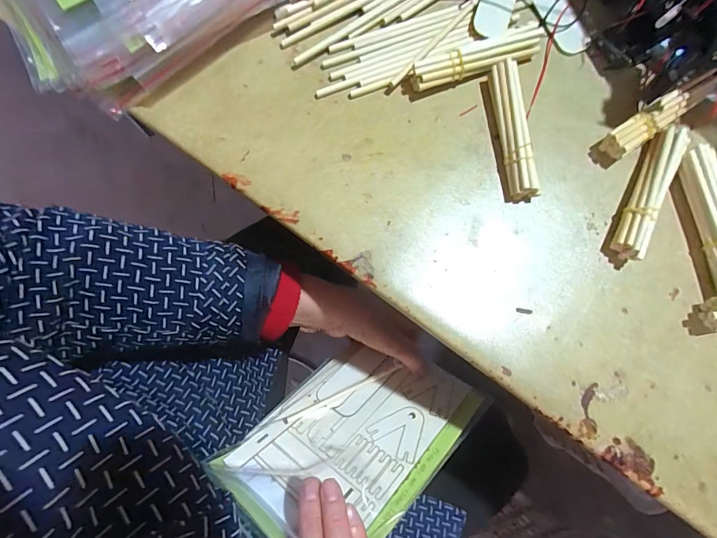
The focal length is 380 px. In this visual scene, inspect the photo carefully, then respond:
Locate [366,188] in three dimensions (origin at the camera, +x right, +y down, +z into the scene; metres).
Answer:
(0.006, -0.060, 0.283)

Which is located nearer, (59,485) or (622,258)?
(59,485)

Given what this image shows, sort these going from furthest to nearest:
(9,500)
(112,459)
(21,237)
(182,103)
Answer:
(182,103) → (21,237) → (112,459) → (9,500)

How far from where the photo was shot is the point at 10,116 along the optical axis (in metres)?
1.065

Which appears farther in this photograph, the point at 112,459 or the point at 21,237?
the point at 21,237

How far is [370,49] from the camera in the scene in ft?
0.993

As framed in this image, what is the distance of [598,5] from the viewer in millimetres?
310

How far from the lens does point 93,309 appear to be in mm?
273

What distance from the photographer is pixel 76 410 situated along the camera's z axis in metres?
0.166

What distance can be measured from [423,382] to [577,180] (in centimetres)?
22.3

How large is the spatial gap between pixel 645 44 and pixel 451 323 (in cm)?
25.7

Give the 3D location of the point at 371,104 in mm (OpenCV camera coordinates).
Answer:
(10, -127, 297)

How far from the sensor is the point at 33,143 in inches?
42.43

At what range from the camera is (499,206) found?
0.915 feet

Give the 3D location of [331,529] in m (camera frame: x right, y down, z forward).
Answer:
(-0.016, 0.160, 0.237)

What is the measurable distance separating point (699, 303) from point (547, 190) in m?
0.128

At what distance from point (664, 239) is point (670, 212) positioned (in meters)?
0.020

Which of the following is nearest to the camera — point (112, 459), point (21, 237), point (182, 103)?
point (112, 459)

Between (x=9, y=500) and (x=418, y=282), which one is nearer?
(x=9, y=500)

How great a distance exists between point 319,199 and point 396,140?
0.242 ft

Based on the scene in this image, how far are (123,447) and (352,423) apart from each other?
0.205 m

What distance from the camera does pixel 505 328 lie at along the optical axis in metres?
0.263

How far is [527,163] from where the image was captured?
26.8 centimetres
